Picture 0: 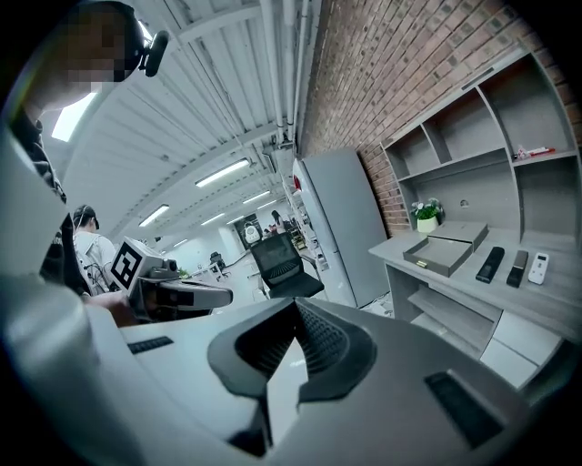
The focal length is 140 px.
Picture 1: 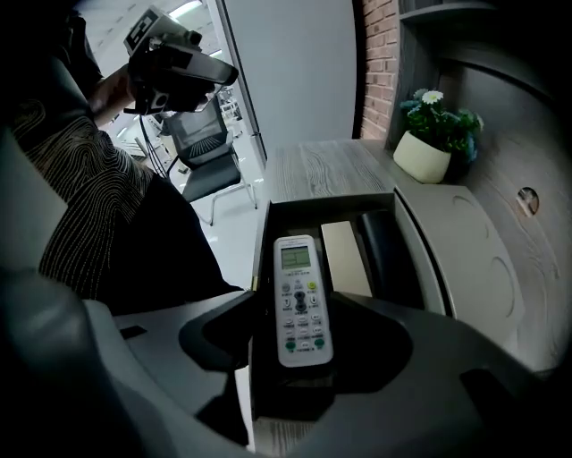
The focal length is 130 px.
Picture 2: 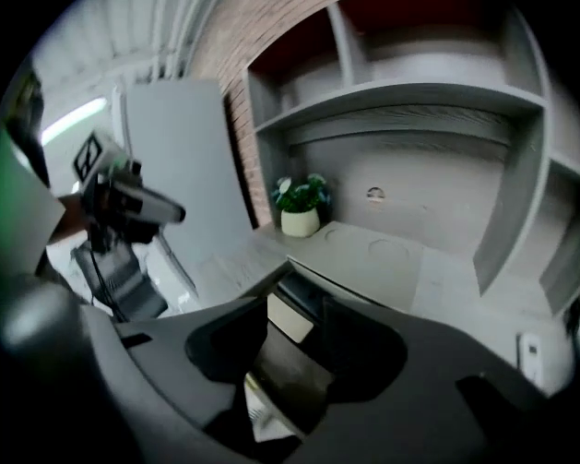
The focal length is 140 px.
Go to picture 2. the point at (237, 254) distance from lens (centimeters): 42.7
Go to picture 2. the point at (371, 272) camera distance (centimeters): 21.0
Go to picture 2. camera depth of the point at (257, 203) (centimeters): 87.2
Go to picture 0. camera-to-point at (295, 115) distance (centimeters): 164.0
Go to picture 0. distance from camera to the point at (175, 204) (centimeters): 306.4
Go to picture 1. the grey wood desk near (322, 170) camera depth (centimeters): 27.0
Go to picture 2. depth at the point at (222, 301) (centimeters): 27.6
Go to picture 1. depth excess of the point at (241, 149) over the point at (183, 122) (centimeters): 137.5
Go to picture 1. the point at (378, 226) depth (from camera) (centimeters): 14.8
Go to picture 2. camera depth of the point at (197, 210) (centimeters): 66.8
